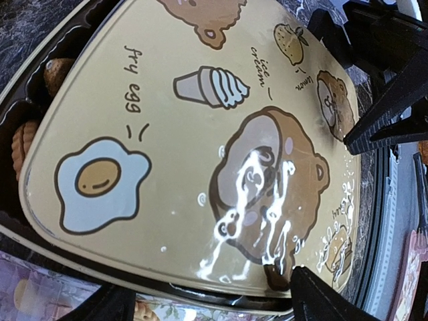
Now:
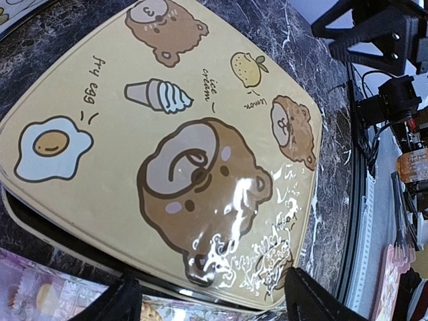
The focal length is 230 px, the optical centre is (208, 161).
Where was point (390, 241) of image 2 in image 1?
[412, 227]
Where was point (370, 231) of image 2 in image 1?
[394, 215]
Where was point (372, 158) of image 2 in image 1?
[394, 137]
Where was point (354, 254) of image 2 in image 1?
[378, 240]
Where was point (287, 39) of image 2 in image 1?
[301, 7]
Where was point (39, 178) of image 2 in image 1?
moved
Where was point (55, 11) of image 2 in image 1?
out of view
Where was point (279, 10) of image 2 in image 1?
out of view
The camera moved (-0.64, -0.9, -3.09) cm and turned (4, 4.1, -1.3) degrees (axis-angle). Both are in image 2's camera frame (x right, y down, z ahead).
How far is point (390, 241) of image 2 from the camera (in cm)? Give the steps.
Same point in image 1: (412, 227)
Lens distortion: too large to triangulate
Depth ≈ 45.6 cm
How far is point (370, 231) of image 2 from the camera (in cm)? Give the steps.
Same point in image 1: (394, 215)
Lens distortion: too large to triangulate
Depth ≈ 37.3 cm
